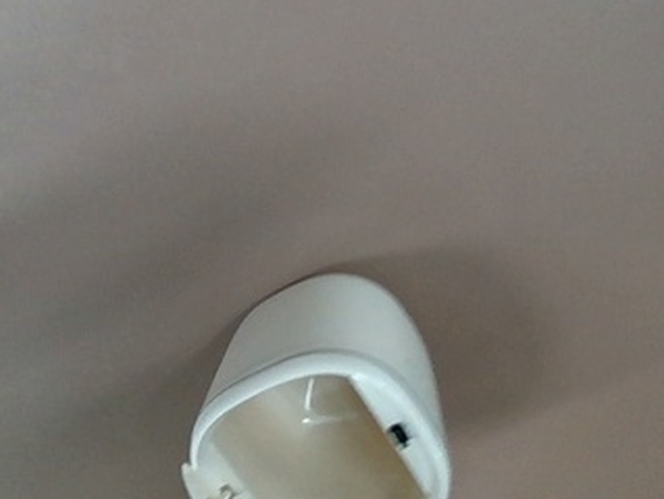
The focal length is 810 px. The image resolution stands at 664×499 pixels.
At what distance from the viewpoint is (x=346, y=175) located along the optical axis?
0.509m

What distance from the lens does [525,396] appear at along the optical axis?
56.6 cm

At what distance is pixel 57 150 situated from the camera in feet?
1.685

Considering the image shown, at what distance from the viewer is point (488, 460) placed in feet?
1.933

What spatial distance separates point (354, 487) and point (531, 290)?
0.571 ft

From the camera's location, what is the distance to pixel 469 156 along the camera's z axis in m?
0.500

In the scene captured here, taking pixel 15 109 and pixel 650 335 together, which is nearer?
pixel 15 109

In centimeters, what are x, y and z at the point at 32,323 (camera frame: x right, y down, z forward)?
(-21.0, 5.2, 56.5)

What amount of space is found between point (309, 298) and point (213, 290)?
0.276 ft

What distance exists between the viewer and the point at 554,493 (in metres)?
0.598

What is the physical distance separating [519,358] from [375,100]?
0.206 meters

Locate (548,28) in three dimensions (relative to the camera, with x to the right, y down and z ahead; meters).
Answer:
(0.127, -0.131, 0.467)

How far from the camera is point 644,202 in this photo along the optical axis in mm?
505

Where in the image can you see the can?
(327,445)

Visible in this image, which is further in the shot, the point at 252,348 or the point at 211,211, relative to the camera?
the point at 211,211

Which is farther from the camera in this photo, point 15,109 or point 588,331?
point 588,331

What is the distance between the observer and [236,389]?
0.414 m

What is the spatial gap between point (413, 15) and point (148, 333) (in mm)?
280
